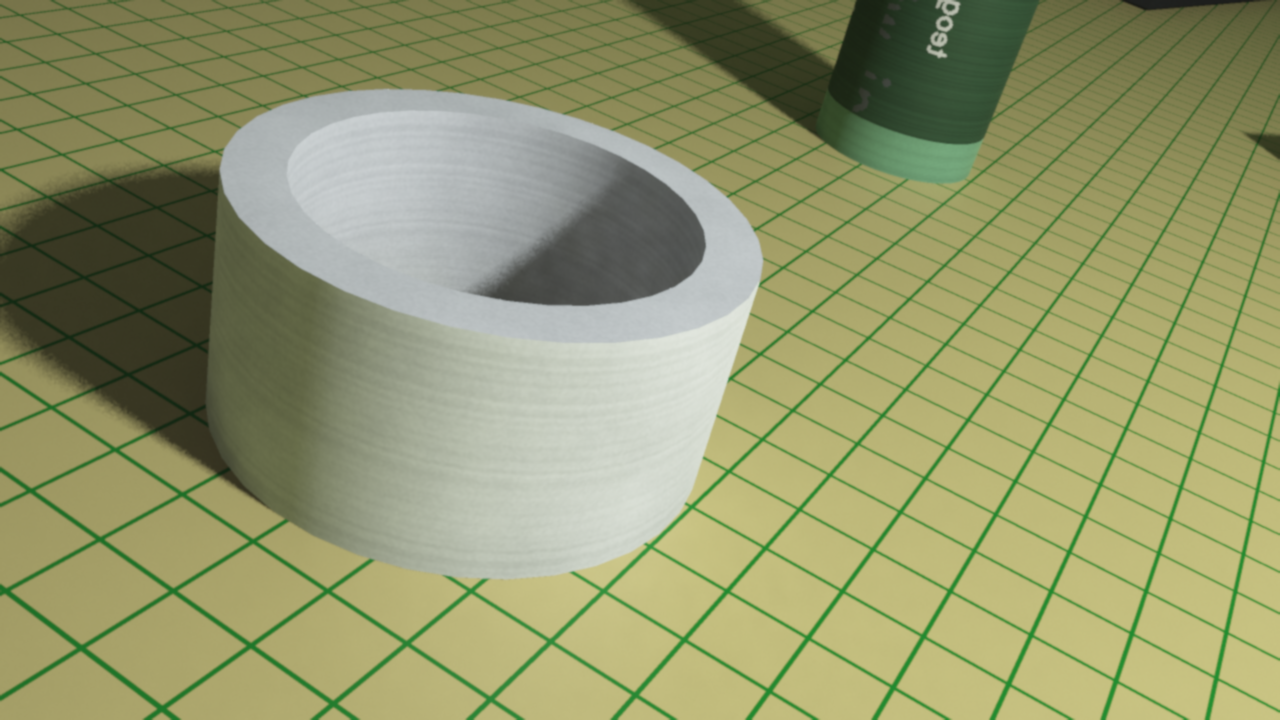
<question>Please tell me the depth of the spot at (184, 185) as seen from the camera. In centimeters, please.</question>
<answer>29.8</answer>
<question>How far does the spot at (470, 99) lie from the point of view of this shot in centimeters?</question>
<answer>25.8</answer>
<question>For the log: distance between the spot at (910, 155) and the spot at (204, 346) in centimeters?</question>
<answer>26.1</answer>
